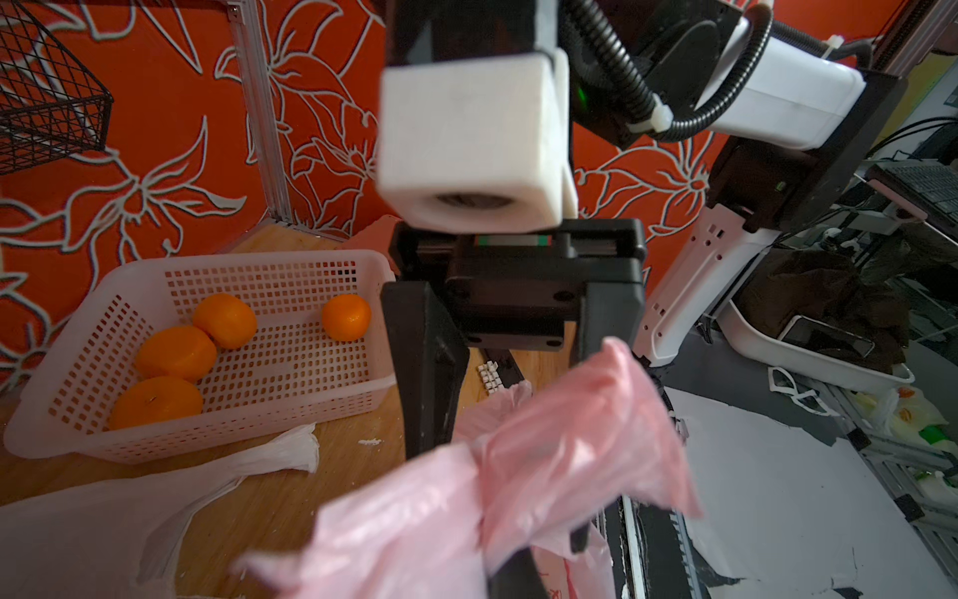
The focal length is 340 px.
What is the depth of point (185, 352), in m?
0.42
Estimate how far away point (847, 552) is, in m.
0.45
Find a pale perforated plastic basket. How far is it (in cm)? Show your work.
Location: (297, 377)
Opposite edges: (191, 256), (205, 447)
Size in pixels = √((205 − 191)² + (447 − 256)²) = 192 px
True size ≈ 25.1 cm
Distance = focal length × true size ÷ size in pixels = 340 × 25.1 ÷ 192 = 44.4 cm
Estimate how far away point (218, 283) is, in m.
0.50
